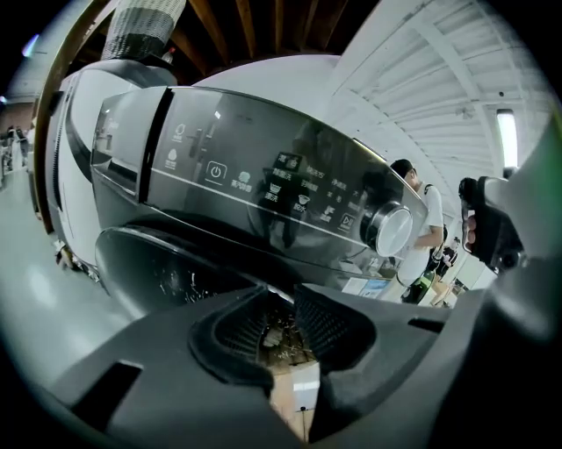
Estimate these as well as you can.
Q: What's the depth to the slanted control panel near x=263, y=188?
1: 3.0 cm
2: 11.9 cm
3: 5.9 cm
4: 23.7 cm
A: 2
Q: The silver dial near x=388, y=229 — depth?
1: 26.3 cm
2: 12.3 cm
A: 2
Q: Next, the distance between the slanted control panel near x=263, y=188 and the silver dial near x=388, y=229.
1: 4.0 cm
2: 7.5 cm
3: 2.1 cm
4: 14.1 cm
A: 4
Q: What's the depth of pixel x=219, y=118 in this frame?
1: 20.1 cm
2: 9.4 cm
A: 2
